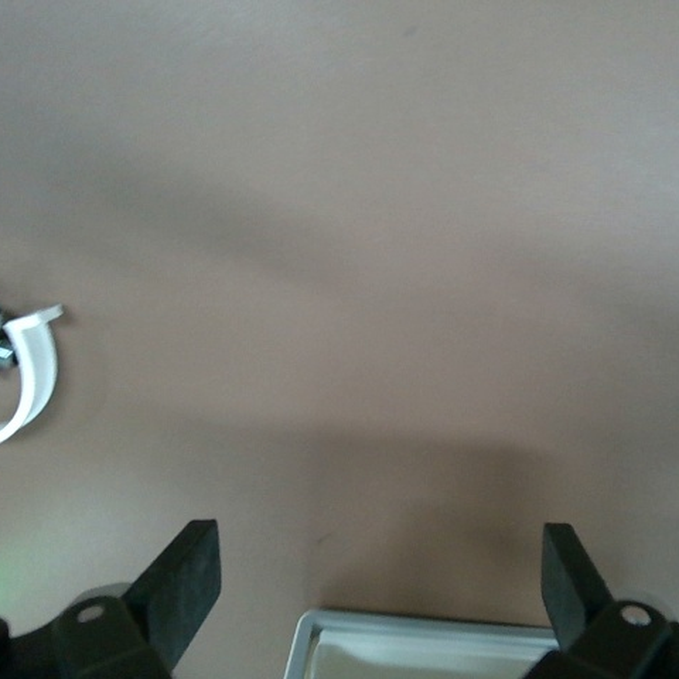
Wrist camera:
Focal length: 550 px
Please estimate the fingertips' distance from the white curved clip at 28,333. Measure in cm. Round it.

Approximately 35 cm.

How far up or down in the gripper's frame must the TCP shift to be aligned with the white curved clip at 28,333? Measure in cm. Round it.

5 cm up.

